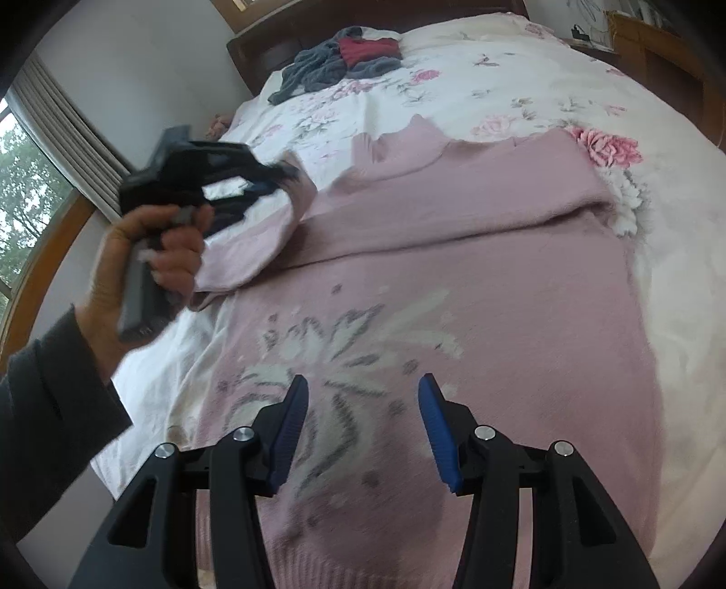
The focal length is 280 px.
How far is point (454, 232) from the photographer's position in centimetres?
25.7

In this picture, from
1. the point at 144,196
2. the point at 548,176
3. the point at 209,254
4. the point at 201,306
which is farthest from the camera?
the point at 209,254

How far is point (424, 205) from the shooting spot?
30.0 centimetres

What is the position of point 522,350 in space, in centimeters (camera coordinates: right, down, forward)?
(11.3, 3.0, 17.4)

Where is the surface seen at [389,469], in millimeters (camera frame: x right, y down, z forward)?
(18, 113, 172)

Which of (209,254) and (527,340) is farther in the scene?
(209,254)

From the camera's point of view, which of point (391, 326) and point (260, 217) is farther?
point (260, 217)

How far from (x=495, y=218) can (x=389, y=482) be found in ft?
0.817

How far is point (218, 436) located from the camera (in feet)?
0.780

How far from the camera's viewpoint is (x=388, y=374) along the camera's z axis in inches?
8.30

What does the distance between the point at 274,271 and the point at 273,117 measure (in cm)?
87.7

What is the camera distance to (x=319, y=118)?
649mm

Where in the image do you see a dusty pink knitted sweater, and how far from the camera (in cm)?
(476, 272), 22.4 cm

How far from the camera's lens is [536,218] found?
8.48 inches

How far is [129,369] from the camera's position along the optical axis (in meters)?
0.386

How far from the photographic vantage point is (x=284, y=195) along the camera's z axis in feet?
1.525

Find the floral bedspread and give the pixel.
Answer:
[499,82]

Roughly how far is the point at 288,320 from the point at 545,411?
10.18 inches

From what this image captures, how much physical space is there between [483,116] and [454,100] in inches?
4.69
